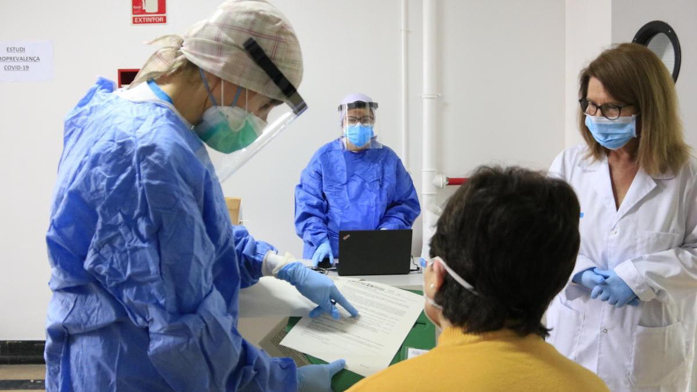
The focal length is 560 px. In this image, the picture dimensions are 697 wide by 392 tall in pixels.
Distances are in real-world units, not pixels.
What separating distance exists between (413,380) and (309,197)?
6.94 ft

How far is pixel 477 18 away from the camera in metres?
3.42

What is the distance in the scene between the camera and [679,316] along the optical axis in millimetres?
1498

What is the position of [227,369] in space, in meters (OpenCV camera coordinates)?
(-0.20, 0.29, 0.94)

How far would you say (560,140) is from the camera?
11.5ft

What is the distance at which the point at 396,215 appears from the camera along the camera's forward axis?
9.29 feet

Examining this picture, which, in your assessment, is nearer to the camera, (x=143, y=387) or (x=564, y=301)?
(x=143, y=387)

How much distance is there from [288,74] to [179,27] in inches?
102

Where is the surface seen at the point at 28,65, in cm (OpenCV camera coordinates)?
(-194, -79, 338)

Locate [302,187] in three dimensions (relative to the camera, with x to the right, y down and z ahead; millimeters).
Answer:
(-241, -42, 2898)

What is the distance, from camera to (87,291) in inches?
36.8

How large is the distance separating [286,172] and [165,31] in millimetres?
1132

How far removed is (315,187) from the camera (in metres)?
2.85

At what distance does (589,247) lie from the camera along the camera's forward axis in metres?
1.57

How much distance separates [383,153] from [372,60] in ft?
2.53

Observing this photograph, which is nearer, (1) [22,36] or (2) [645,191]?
(2) [645,191]

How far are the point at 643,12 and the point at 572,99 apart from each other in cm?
75

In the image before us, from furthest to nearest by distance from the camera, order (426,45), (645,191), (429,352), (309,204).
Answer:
(426,45), (309,204), (645,191), (429,352)

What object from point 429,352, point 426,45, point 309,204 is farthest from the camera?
point 426,45

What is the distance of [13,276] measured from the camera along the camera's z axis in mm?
3422

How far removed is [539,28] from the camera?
11.3 ft

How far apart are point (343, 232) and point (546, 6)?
7.91 feet

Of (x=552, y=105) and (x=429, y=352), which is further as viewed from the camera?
(x=552, y=105)
